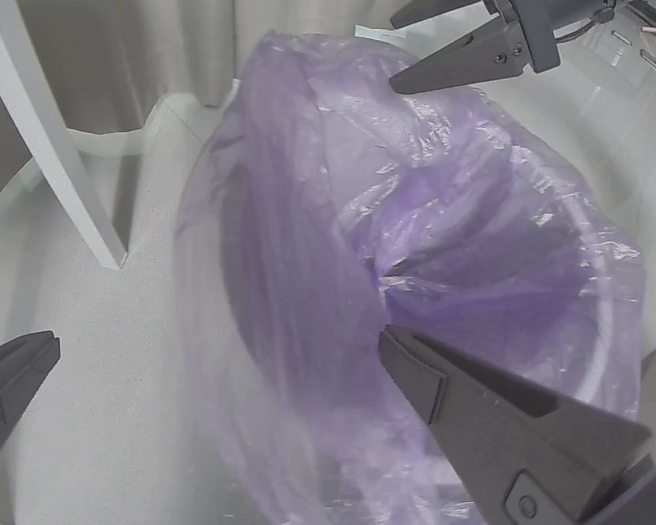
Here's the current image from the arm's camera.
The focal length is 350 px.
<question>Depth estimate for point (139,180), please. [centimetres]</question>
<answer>43.8</answer>
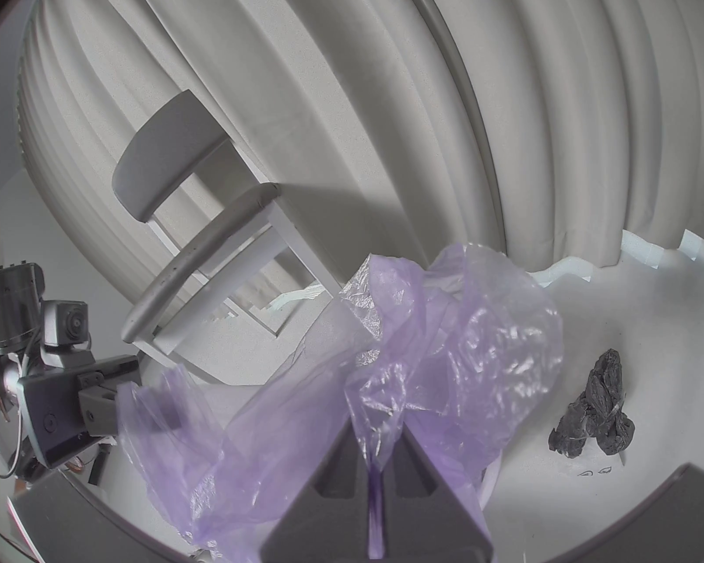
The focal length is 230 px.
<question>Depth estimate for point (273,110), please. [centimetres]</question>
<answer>39.8</answer>
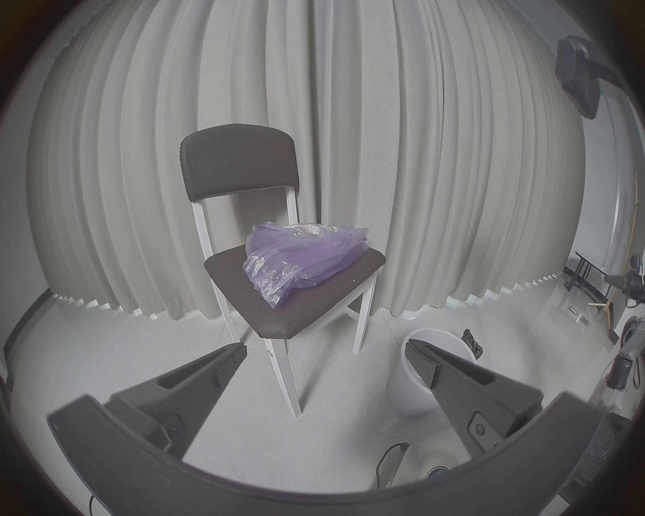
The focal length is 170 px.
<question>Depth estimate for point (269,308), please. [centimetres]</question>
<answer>25.4</answer>
